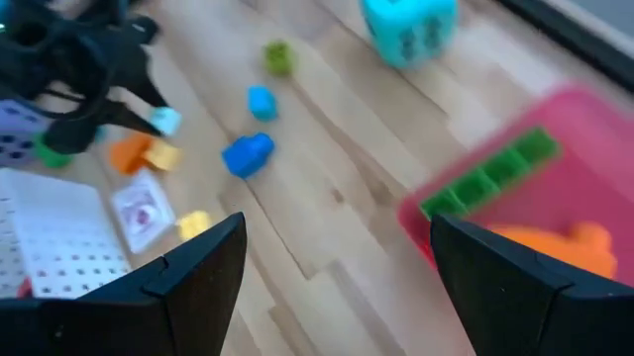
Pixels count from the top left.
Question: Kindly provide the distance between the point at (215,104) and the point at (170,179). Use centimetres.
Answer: 12.2

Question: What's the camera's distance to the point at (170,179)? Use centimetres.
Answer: 44.6

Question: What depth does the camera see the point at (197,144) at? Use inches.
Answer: 17.6

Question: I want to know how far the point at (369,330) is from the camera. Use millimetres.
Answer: 319

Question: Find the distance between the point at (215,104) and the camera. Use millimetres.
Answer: 455

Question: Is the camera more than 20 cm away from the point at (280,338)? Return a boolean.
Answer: true

